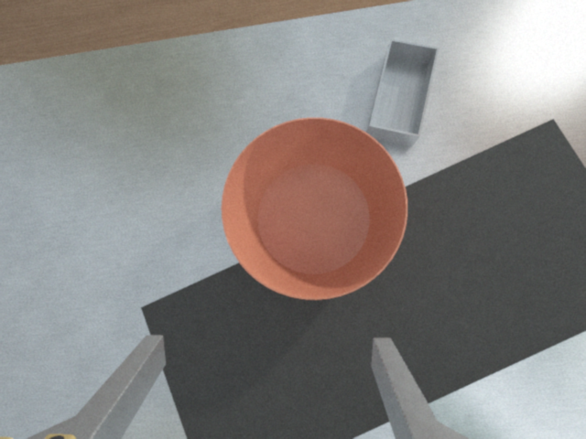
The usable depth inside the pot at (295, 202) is 8.0 centimetres.
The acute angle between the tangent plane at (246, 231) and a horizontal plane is 67 deg.
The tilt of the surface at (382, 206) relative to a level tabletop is 68 deg.
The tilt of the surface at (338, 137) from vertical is 9 deg.
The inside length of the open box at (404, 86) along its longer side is 11.2 centimetres.
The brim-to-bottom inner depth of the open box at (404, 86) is 2.9 centimetres.
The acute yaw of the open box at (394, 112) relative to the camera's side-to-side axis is 75 deg.
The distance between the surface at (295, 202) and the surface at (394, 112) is 17.1 centimetres.
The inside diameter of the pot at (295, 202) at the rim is 17.9 centimetres.
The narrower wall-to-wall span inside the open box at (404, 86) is 5.4 centimetres.
